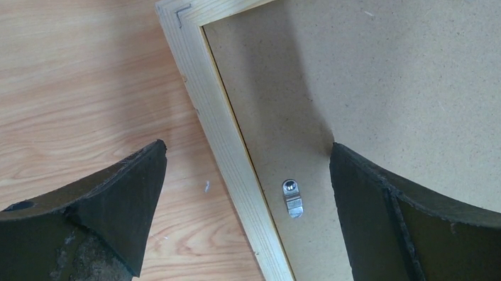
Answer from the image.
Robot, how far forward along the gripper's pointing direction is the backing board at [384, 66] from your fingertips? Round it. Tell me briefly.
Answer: Approximately 1 inch.
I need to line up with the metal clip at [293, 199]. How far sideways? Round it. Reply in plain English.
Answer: Roughly 1 inch to the right for the metal clip at [293, 199].
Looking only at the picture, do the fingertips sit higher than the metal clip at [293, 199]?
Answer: Yes.
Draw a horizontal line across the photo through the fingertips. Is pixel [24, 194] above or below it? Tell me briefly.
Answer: In the photo, pixel [24, 194] is below the fingertips.
